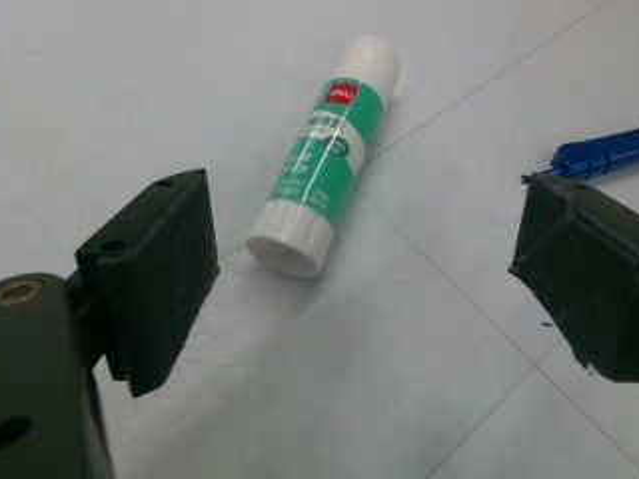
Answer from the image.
Operator: What's the camera's distance to the blue pen?
(A) 28.7 centimeters
(B) 16.0 centimeters
(C) 8.9 centimeters
(D) 51.6 centimeters
Robot: B
Operator: The glue stick — how wide is it in reality, in centimeters?
Robot: 2.2 centimeters
